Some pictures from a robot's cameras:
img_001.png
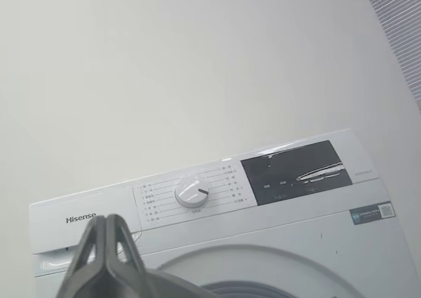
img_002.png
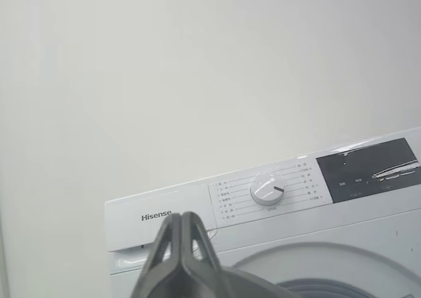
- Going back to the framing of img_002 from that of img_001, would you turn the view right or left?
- left
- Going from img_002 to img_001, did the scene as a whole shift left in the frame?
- yes
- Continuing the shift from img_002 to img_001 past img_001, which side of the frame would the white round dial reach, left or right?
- left
